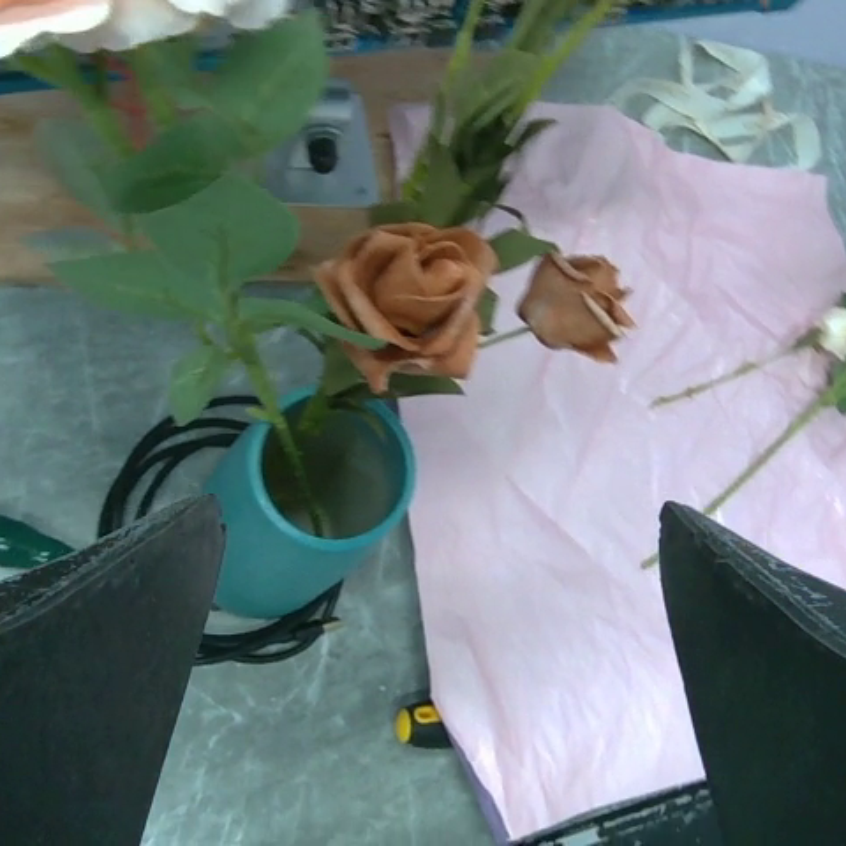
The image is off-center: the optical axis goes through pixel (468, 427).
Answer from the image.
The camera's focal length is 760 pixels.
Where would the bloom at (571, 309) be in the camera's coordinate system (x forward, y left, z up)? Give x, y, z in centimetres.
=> (28.1, -3.8, 4.4)
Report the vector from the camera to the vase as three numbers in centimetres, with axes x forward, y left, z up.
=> (33.1, 7.9, -6.0)
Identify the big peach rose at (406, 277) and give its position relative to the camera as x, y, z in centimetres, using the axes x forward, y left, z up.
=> (21.0, 1.7, 4.1)
